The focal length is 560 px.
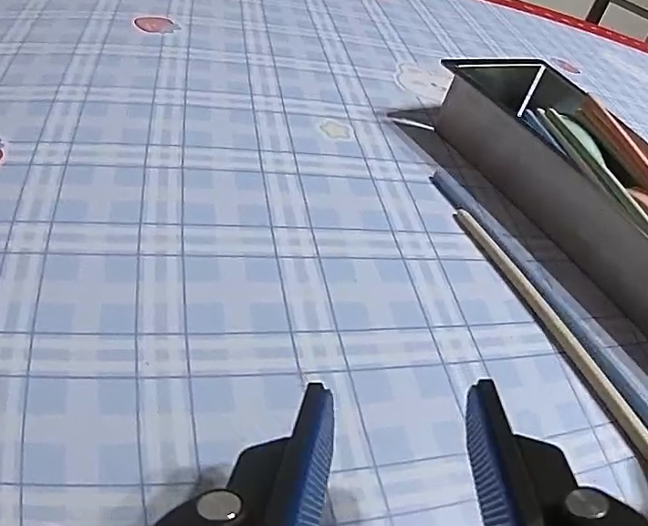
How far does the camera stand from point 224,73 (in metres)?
0.296

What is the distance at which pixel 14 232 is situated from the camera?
0.187 metres

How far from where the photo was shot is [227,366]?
0.172m

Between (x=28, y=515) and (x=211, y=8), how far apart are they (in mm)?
333

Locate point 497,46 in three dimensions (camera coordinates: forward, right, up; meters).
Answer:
(0.440, 0.145, 0.187)

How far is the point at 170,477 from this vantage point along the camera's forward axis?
5.62 inches

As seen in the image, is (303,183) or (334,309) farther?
(303,183)

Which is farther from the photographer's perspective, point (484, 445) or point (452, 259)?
point (452, 259)

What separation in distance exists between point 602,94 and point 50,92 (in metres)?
0.429

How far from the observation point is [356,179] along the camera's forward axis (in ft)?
0.837

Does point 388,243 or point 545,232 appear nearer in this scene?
point 388,243

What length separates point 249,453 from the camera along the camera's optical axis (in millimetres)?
96

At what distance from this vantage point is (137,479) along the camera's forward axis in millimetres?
140

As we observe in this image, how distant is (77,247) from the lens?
0.190m

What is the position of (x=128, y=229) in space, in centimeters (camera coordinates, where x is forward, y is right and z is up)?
(20.2, -7.4, 1.2)

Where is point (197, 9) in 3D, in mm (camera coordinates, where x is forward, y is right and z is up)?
(351, -91, 172)

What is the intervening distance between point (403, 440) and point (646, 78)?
55.0 centimetres

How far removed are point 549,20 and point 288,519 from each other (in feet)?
2.085

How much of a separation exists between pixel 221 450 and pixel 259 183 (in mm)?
121

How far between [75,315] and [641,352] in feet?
0.743

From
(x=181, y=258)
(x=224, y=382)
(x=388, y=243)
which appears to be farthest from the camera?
(x=388, y=243)

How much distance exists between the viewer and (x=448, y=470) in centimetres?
16.2

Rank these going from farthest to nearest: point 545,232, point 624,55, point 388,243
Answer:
point 624,55, point 545,232, point 388,243
